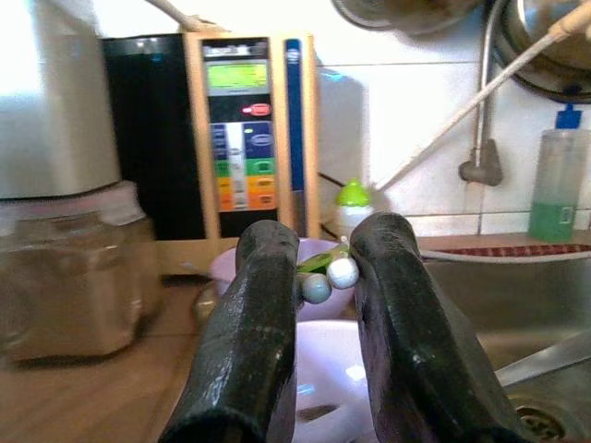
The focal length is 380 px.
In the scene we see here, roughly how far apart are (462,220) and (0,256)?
60.5 cm

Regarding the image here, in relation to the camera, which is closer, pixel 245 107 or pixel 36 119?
pixel 36 119

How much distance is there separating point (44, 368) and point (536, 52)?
60.6cm

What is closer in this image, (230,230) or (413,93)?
(230,230)

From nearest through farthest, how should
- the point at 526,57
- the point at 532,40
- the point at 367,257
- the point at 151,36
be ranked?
1. the point at 367,257
2. the point at 151,36
3. the point at 526,57
4. the point at 532,40

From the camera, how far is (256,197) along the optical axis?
42.8 cm

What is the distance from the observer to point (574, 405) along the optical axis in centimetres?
47.0

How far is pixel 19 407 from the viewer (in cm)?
28.2

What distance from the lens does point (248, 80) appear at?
0.397m

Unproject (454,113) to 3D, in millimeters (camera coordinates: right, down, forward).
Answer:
(245, -168, 575)

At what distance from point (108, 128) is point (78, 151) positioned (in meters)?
0.058

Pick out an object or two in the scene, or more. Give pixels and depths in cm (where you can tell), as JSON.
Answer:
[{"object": "glass jar", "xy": [65, 278]}, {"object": "green liquid bottle", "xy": [560, 185], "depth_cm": 55.9}, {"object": "wall appliance", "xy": [249, 138], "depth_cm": 41.1}]

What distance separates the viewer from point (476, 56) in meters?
0.551

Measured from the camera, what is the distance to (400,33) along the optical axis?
54.5 cm

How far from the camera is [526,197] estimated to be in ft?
2.015

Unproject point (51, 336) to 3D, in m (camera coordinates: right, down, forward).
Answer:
(-0.206, 0.097, 0.312)

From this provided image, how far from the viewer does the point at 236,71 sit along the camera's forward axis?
1.291 ft

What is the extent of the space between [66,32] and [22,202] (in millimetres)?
133
